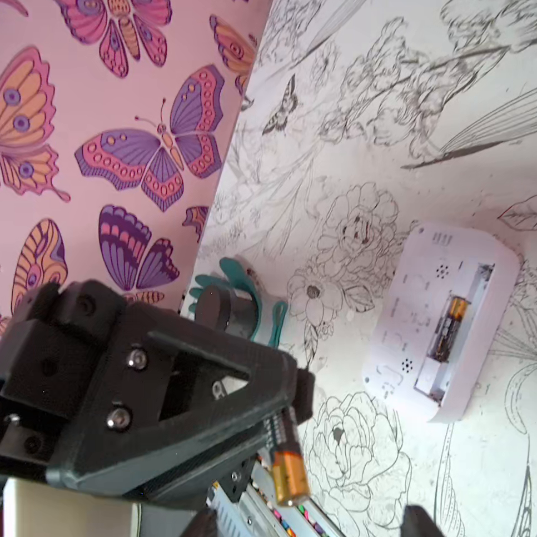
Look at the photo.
Q: Assuming grippers parked at each side edge of the image and the closer one picks things up, will the right gripper pick up the alarm?
[A] yes [B] no
A: A
Q: When the gripper slides sideways to push the alarm, which side of the gripper leads, right or left, from the camera's view?
[A] right [B] left
A: A
